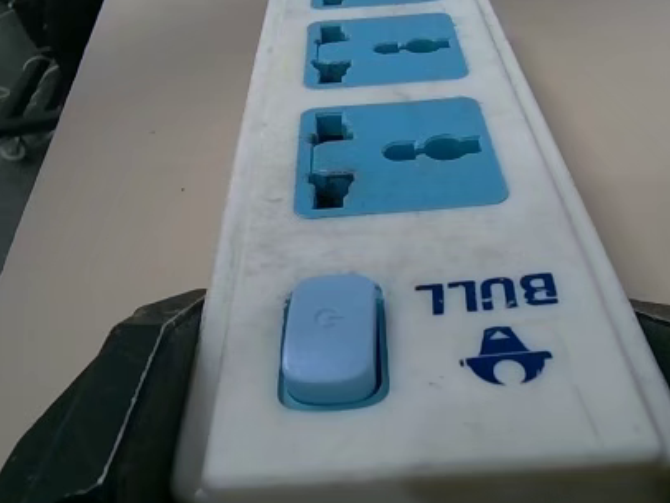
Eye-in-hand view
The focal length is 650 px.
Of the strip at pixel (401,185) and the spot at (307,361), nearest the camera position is the spot at (307,361).
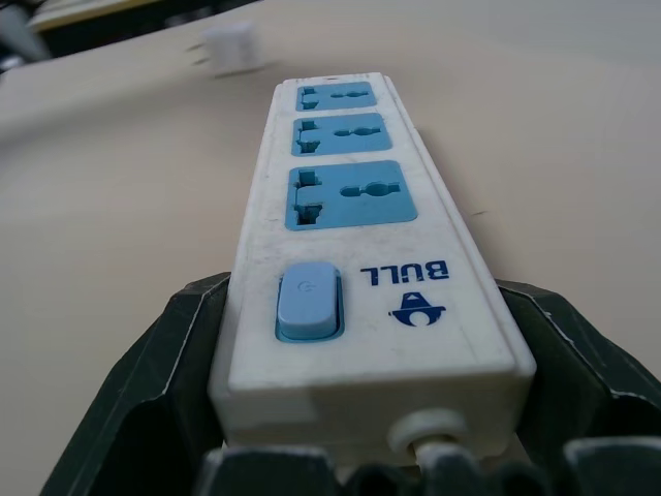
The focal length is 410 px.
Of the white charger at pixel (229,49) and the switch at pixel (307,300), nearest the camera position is the switch.
